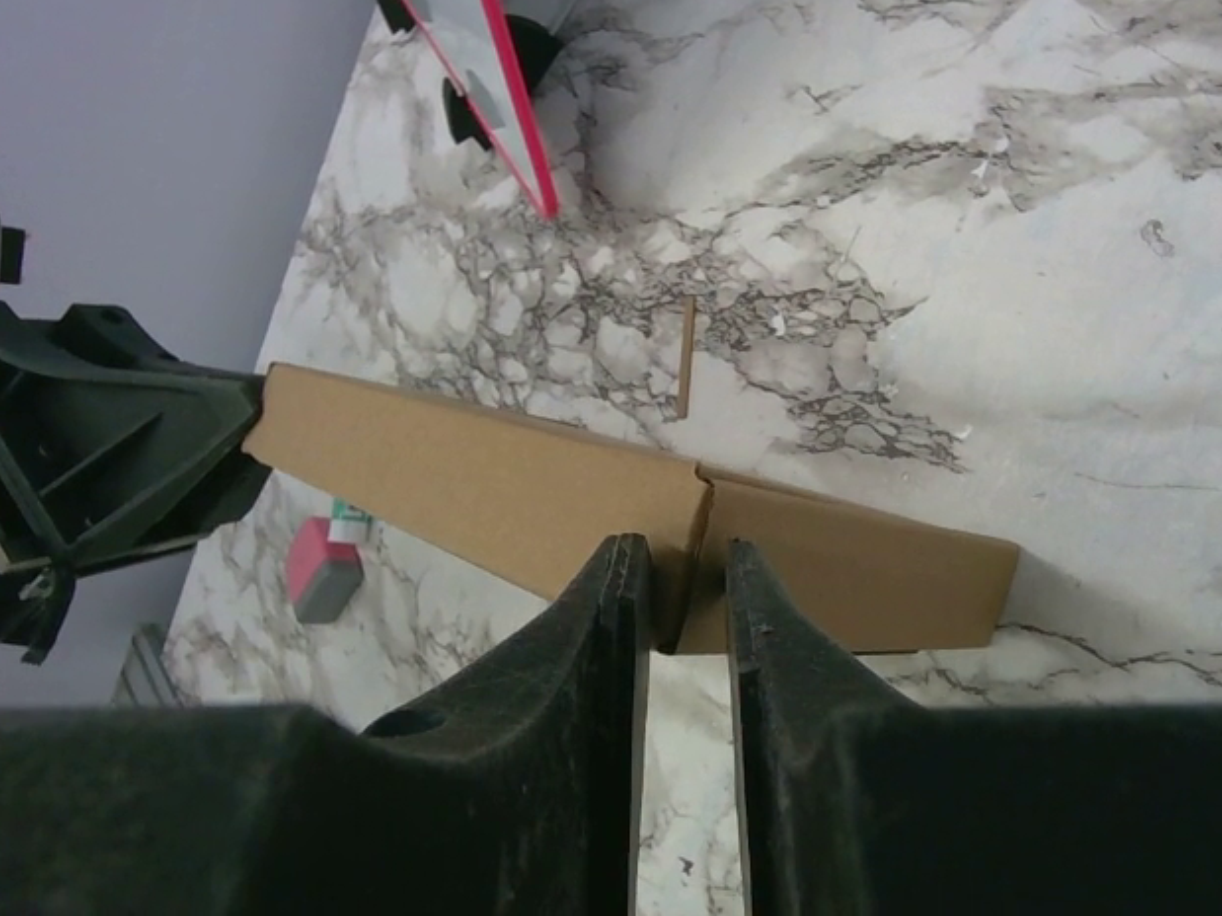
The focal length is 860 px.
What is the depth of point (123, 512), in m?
0.275
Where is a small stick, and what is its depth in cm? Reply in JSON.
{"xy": [689, 308], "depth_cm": 34.4}
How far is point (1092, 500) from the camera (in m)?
0.232
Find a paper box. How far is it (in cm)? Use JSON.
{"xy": [504, 486], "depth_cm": 18.9}
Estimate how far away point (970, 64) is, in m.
0.280
